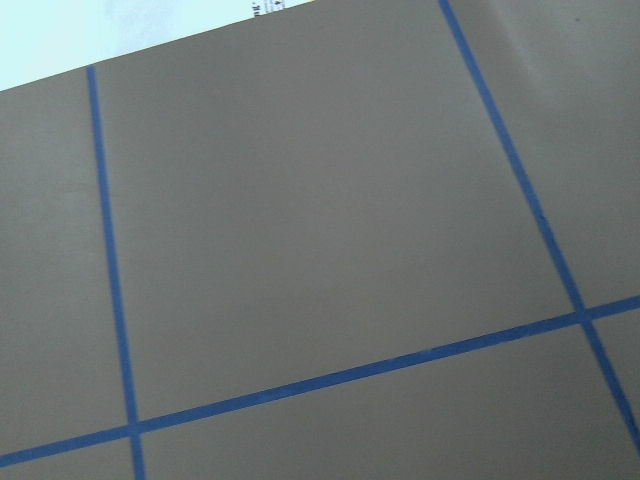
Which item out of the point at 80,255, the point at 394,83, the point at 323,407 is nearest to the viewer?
the point at 323,407

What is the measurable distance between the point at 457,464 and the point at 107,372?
0.980 ft

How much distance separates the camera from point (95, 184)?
0.459 m

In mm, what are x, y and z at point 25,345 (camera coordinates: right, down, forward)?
(-264, 92, 414)

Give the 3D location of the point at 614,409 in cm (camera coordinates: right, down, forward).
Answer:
(23.1, 13.1, 36.3)

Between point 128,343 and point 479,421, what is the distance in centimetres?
30.1

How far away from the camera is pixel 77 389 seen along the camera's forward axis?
0.399m

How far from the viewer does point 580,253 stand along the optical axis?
0.404 metres

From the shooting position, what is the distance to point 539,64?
467 mm

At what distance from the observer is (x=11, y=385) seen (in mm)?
404

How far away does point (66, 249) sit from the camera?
17.31 inches

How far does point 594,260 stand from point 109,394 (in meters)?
0.432

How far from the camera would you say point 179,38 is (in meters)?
0.508

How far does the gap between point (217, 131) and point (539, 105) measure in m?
0.318

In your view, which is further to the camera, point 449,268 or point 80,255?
point 80,255

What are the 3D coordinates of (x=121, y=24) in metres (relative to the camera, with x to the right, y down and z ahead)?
(-0.225, -0.247, 0.524)

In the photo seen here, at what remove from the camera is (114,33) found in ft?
1.708

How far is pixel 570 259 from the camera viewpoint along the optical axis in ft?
1.321

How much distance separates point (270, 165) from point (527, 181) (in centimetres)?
24.1

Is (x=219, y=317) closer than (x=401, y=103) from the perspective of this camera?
Yes

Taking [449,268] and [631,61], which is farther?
[631,61]

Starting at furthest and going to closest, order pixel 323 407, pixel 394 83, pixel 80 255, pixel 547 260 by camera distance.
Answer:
pixel 394 83 > pixel 80 255 > pixel 547 260 > pixel 323 407
